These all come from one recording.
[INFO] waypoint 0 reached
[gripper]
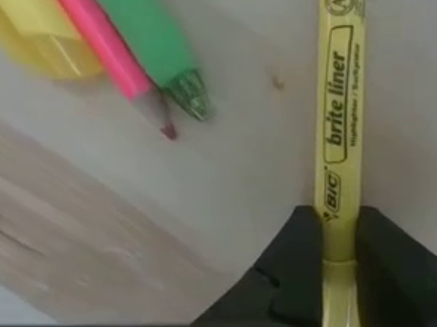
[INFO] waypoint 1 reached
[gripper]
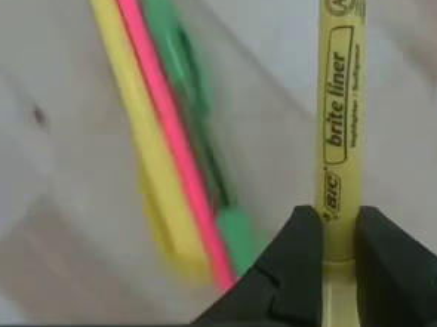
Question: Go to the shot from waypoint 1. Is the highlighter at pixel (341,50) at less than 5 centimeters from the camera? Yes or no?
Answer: no

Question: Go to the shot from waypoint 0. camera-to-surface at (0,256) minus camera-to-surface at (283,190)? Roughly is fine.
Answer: 2 centimeters behind.

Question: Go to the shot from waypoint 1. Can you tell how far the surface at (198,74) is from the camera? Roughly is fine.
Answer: 18 centimeters or so.

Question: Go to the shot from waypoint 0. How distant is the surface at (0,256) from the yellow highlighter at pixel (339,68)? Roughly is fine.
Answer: Close to 10 centimeters.

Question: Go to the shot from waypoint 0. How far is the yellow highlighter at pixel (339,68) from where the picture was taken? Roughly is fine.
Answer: Roughly 10 centimeters from the viewpoint.

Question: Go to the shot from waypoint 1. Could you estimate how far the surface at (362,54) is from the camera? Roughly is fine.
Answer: The camera is 9 centimeters from the surface at (362,54).

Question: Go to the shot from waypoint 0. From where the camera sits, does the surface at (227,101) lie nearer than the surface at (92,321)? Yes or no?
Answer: yes

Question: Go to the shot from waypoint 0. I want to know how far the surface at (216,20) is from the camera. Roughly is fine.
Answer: Looks like 11 centimeters.

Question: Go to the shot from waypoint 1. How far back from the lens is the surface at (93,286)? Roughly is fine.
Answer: The camera is 20 centimeters from the surface at (93,286).

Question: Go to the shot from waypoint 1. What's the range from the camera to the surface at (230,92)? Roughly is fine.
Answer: 19 centimeters from the camera.

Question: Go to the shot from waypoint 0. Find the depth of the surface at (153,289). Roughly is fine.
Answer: About 13 centimeters.

